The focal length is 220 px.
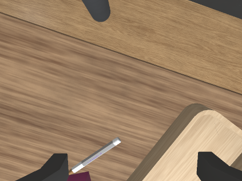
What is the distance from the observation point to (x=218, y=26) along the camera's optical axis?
100.2 centimetres

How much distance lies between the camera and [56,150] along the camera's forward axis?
1.043 ft

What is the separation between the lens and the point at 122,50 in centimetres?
101.6

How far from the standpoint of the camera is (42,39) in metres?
0.30

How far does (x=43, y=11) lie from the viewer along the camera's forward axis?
1000mm

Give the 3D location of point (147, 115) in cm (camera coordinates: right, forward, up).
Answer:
(3.8, 31.1, -3.7)

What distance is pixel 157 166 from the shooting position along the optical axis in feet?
0.89

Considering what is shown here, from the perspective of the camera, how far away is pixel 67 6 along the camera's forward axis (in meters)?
1.00

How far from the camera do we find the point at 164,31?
1.01 meters

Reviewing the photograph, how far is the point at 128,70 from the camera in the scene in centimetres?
30.4
